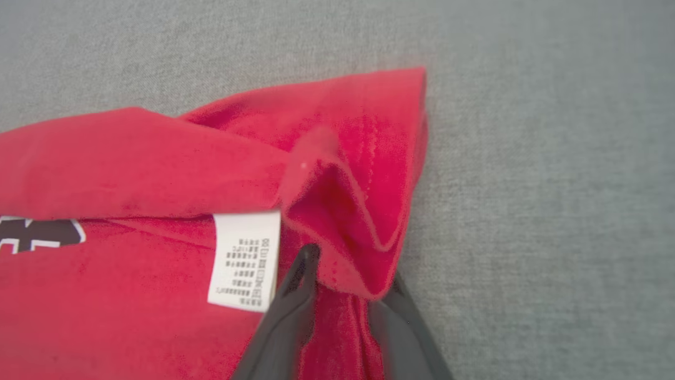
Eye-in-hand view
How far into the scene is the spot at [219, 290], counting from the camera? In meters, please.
0.097 m.
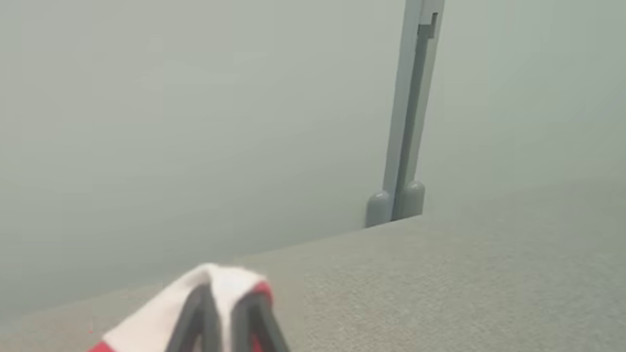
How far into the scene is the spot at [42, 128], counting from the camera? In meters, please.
0.619 m.
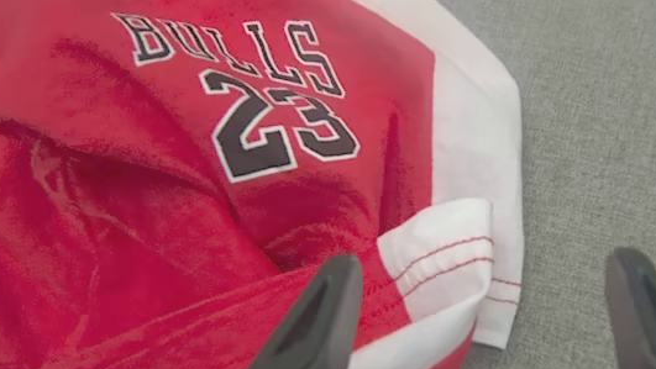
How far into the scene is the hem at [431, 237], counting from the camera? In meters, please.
0.141 m.
